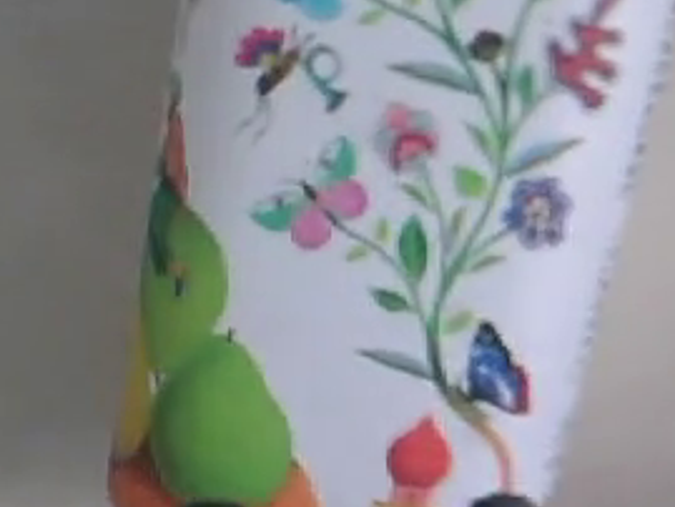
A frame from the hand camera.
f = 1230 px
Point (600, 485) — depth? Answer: 8 inches
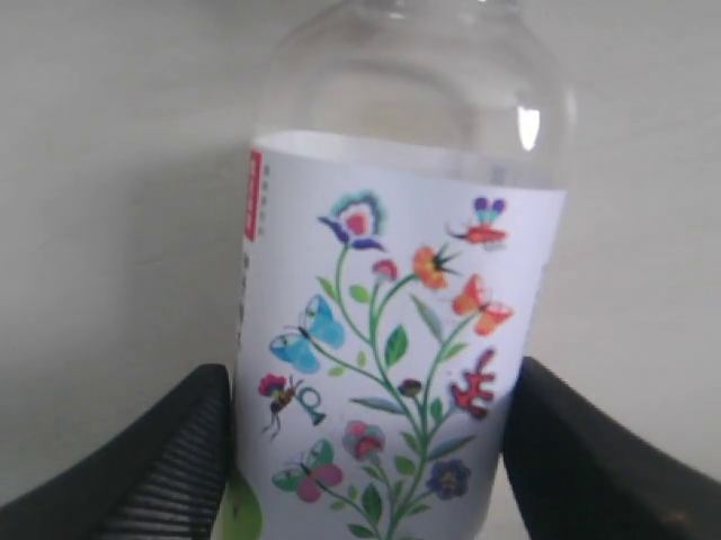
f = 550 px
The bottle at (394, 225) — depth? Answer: 3 inches
